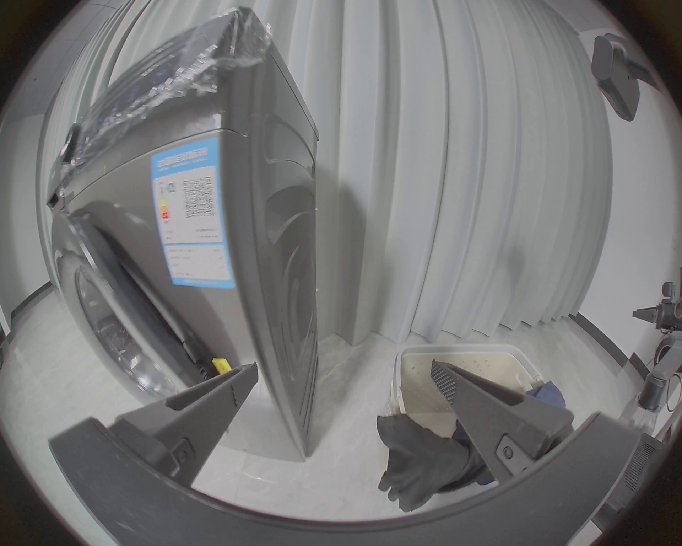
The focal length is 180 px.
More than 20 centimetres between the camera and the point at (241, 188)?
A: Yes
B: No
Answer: B: No
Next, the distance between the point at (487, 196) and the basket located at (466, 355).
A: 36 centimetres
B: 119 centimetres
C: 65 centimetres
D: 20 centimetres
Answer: C: 65 centimetres
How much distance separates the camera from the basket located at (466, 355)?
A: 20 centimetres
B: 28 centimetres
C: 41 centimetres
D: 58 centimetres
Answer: C: 41 centimetres
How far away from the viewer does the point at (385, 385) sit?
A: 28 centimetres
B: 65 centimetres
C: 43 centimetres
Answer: B: 65 centimetres
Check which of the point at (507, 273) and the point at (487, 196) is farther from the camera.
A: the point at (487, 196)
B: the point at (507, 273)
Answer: B: the point at (507, 273)
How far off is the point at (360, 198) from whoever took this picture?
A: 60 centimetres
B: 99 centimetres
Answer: A: 60 centimetres
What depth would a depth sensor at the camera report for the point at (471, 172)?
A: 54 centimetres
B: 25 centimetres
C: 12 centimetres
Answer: A: 54 centimetres
